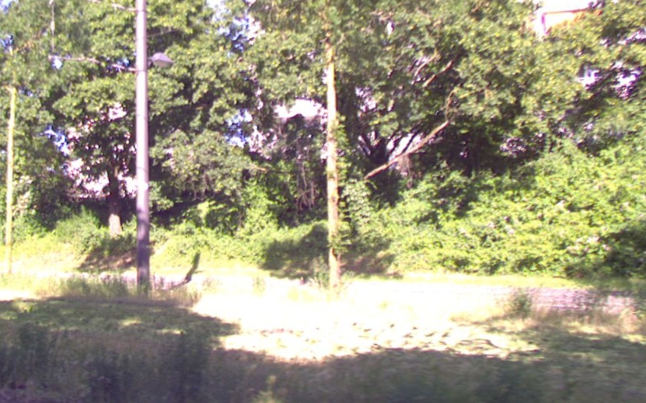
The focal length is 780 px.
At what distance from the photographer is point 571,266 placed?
77.7 ft

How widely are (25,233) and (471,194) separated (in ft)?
72.1

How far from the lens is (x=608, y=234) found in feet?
77.1

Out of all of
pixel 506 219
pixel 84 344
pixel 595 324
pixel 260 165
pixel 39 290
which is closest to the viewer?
pixel 84 344

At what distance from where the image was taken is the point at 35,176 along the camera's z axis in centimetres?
3838

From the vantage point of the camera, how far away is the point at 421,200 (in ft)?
99.0

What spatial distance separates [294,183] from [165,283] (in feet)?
44.3

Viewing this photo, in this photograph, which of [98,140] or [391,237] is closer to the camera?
[391,237]

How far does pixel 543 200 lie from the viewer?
26593 millimetres

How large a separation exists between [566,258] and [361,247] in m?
6.97

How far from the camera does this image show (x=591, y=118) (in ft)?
108

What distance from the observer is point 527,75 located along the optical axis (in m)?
26.0

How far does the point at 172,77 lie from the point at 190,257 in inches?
277

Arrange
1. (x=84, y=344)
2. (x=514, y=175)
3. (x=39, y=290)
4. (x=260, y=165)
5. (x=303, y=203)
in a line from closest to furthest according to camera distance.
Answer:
(x=84, y=344), (x=39, y=290), (x=514, y=175), (x=303, y=203), (x=260, y=165)

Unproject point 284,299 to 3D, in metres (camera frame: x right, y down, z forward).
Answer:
(-0.81, 1.92, 15.74)

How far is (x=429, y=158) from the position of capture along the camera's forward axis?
36.3 meters

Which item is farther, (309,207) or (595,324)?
(309,207)

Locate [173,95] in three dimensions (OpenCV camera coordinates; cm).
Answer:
(-592, -411, 3045)

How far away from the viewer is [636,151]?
2883cm

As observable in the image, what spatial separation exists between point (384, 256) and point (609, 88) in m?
11.7

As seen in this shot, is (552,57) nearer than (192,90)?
Yes

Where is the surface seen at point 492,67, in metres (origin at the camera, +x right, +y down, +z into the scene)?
(4.64, -3.67, 23.57)

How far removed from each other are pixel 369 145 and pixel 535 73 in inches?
407
